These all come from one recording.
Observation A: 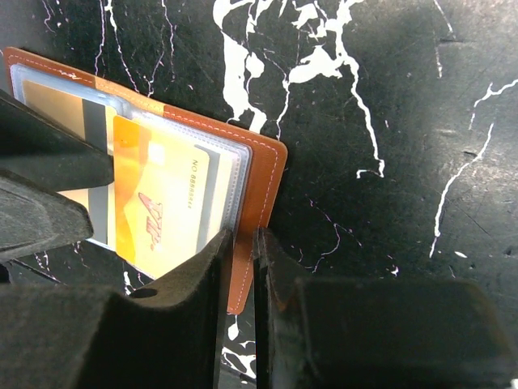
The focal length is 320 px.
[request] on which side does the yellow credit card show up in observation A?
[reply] left
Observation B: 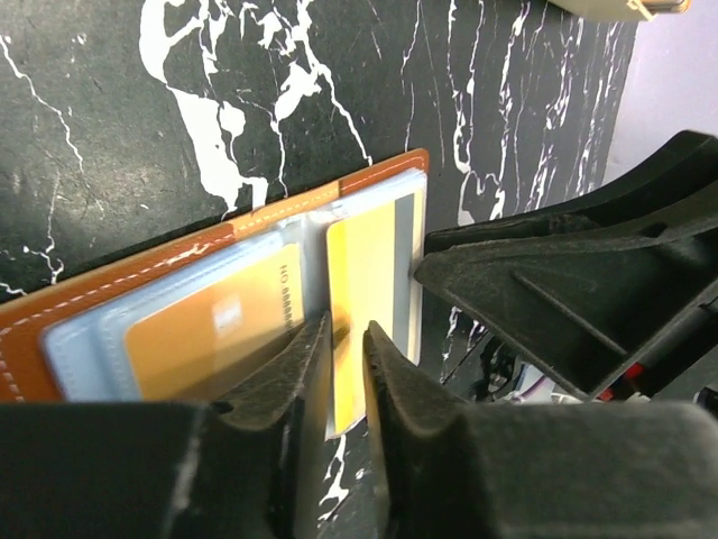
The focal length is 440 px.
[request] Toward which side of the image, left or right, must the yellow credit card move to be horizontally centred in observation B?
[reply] right
